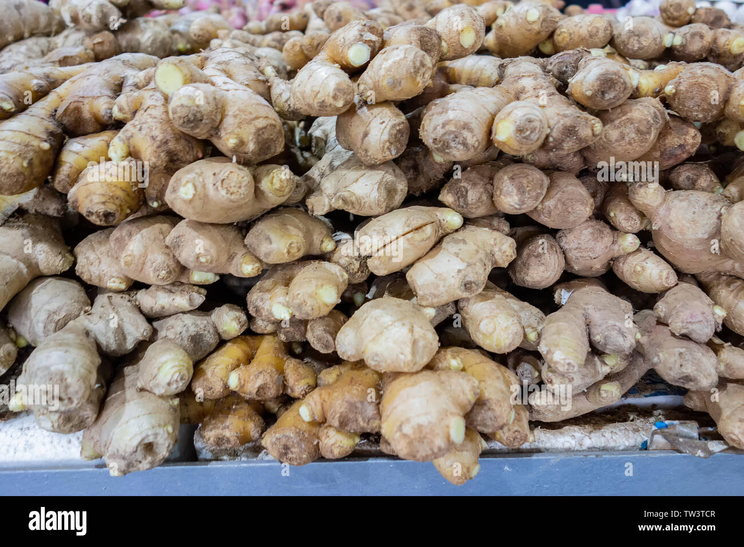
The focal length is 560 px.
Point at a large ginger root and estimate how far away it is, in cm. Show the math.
Location: (228, 190)
Edge pixels: (165, 193), (297, 183)
Span in the image = √((297 - 165)² + (193 - 183)²) = 132 px
Physical span ≈ 9.0 cm
Depth = focal length · physical span / span in the image = 560 · 9.0 / 132 = 38.2 cm
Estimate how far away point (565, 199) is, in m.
0.397
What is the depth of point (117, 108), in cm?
43.1
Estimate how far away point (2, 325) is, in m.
0.437
